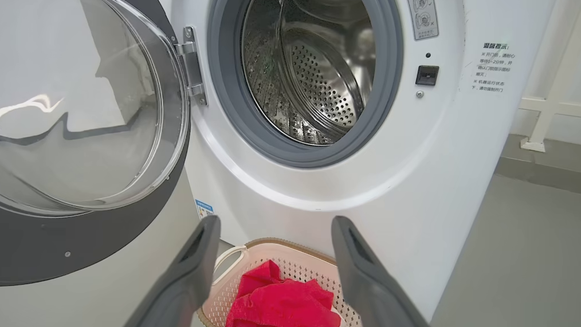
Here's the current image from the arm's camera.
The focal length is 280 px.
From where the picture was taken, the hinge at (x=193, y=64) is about 21.2 inches away.
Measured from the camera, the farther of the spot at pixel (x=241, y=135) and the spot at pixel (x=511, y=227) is the spot at pixel (x=511, y=227).
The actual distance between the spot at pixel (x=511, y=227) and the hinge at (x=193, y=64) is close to 36.8 inches.
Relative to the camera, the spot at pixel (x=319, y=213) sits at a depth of 20.3 inches.
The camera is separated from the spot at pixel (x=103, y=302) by 24.1 inches.
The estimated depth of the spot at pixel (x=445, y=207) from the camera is 15.5 inches.
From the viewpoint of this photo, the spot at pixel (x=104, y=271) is 27.7 inches away.
